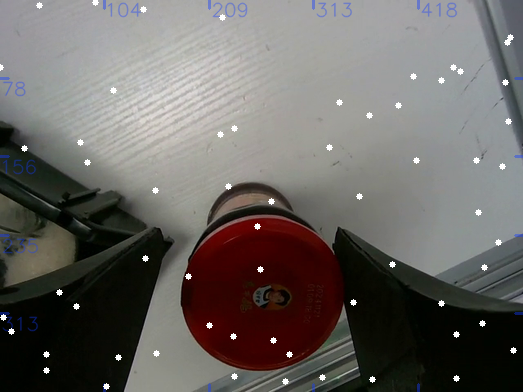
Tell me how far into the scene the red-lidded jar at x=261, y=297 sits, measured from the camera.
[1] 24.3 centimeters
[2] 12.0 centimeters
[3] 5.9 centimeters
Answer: [2] 12.0 centimeters
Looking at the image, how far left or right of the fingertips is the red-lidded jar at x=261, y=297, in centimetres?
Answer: right 0.7 centimeters
